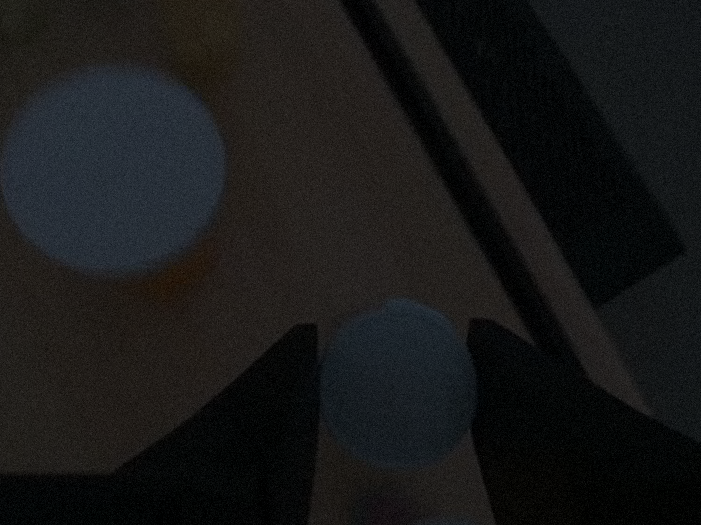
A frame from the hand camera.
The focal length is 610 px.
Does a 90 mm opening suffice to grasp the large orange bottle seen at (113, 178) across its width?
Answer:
Yes
